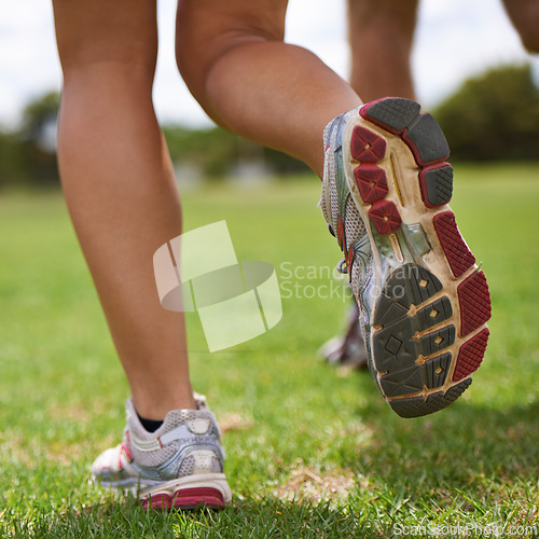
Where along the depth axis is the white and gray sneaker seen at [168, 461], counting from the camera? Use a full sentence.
The white and gray sneaker seen at [168, 461] has a depth from the camera of 0.910 meters.
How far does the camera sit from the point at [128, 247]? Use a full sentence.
In this image, the depth of the point at [128, 247] is roughly 0.898 meters.
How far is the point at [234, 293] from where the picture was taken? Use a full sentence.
The distance from the camera to the point at [234, 293] is 1.109 meters.
